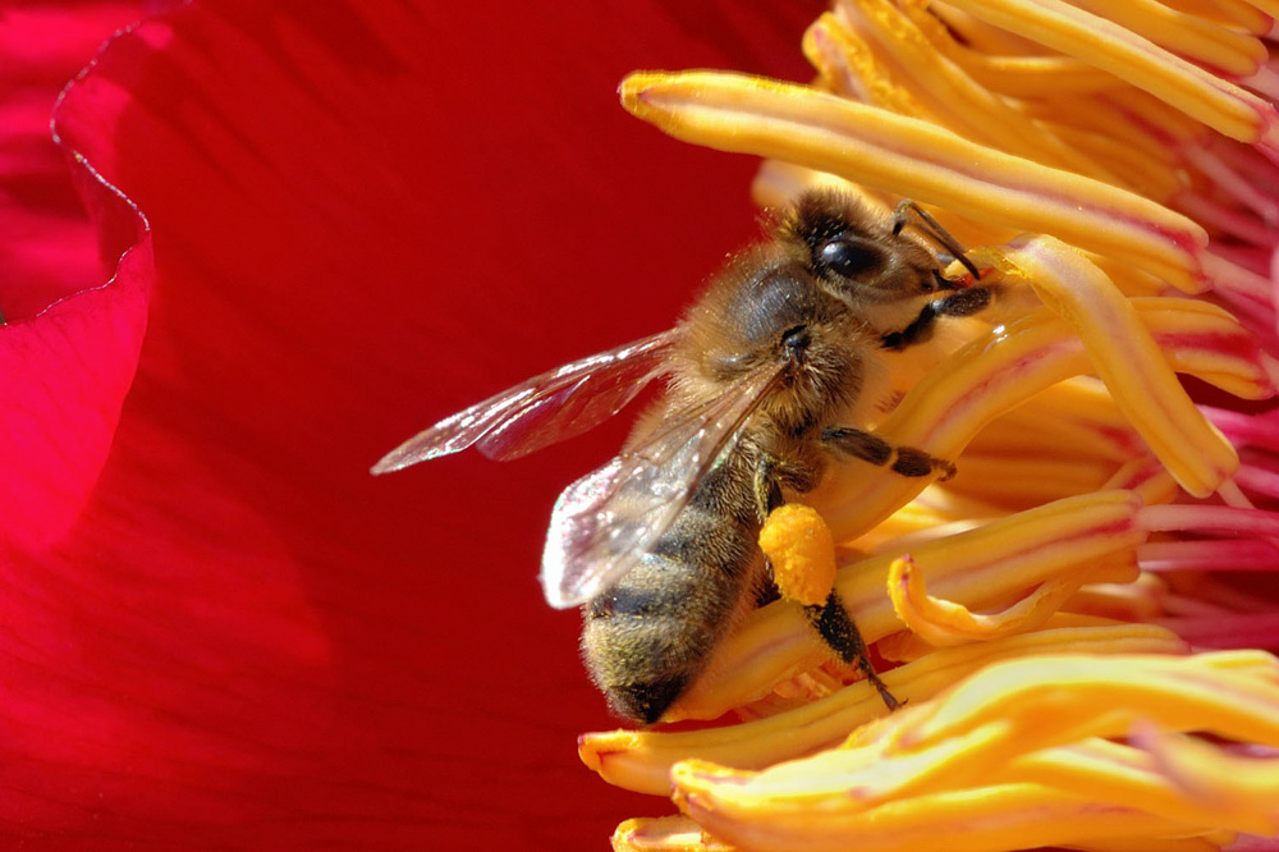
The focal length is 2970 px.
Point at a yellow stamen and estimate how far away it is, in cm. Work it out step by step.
Position in the image: (839, 706)
Opposite edges: (599, 773), (1172, 635)
Size in the image = sqrt((1172 - 599)^2 + (773 - 635)^2) = 589 px
Actual size ≈ 1.4 cm
Distance = focal length * actual size / size in the image = 2970 * 1.4 / 589 = 7.1 cm
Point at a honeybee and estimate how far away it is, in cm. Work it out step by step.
Position in the image: (721, 436)
Opposite edges: (573, 605), (921, 211)
Size in the image = sqrt((921 - 573)^2 + (605 - 211)^2) = 526 px
Actual size ≈ 1.2 cm
Distance = focal length * actual size / size in the image = 2970 * 1.2 / 526 = 6.8 cm
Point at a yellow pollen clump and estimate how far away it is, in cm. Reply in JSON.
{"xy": [800, 553], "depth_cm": 6.8}
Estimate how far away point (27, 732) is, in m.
0.072
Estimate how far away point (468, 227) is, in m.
0.083
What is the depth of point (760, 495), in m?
0.069
